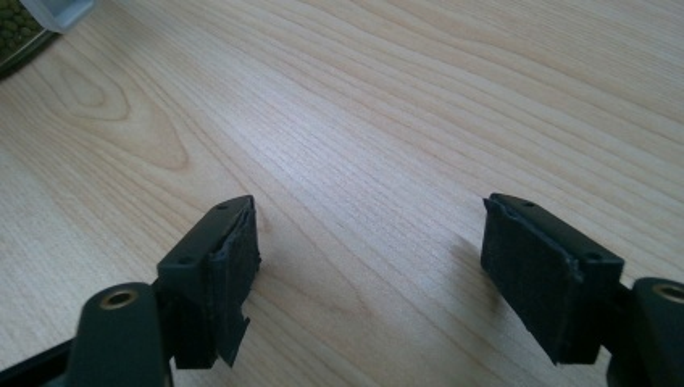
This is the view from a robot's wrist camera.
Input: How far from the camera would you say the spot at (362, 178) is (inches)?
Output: 4.9 in
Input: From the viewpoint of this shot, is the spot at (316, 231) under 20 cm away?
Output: yes
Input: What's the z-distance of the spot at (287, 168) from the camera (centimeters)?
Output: 12.5 cm
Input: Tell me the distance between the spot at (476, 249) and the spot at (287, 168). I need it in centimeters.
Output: 6.9 cm
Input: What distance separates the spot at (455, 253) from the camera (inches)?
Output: 4.4 in
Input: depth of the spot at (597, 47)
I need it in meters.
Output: 0.158 m
